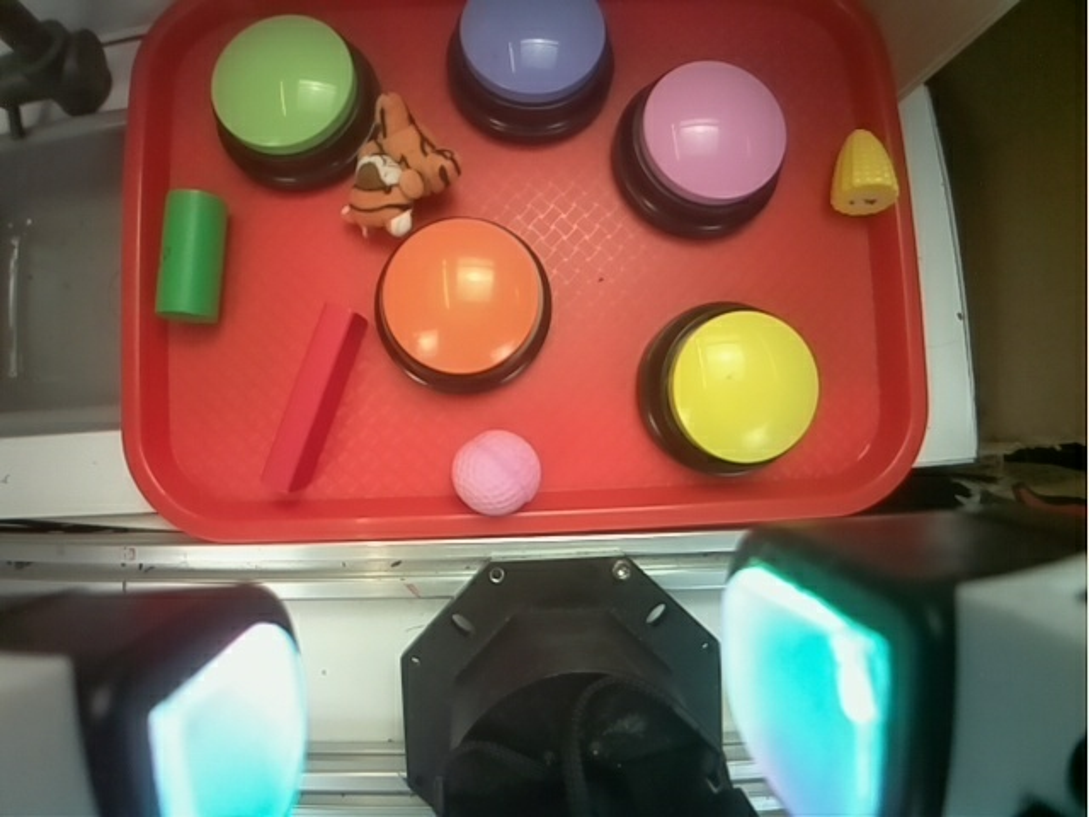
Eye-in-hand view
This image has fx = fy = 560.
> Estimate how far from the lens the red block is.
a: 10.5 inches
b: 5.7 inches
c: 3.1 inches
a
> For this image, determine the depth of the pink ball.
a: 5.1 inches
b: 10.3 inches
b
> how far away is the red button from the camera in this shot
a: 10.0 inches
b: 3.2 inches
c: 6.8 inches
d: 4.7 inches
a
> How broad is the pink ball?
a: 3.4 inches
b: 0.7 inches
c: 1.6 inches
c
